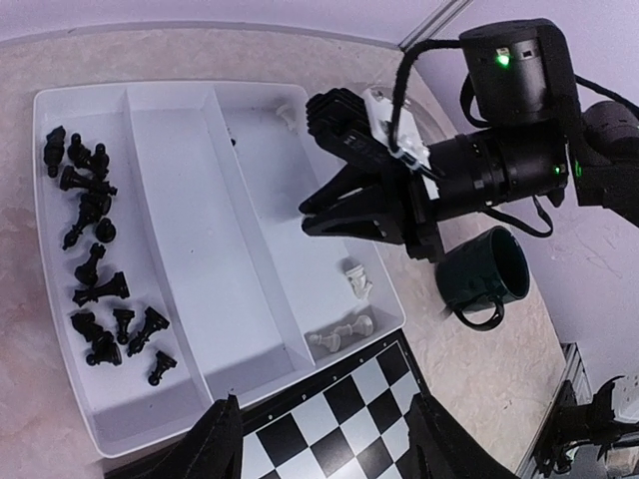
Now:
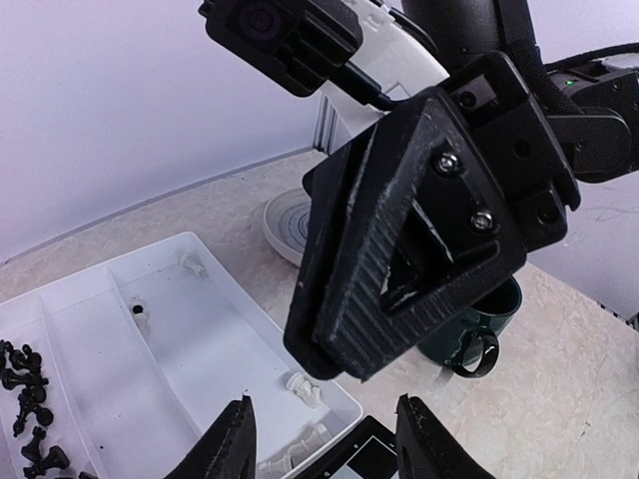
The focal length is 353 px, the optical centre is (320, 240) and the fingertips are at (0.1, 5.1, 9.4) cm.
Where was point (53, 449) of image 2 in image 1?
[119, 275]
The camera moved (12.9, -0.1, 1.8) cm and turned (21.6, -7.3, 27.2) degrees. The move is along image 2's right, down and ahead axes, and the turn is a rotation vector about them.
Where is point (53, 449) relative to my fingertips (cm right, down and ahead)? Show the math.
Match in image 1: (119, 275)
Lens distortion: too large to triangulate
Depth ≈ 17.4 cm
Right of the camera ≈ -19.7 cm
Down from the camera ≈ 15.4 cm
From the fingertips = (right, down, depth) - fingertips = (-19.7, 15.4, 17.4) - (0.1, 5.1, 9.4) = (-19.8, 10.3, 8.0) cm
If I closed now, would that point be between the fingertips? no
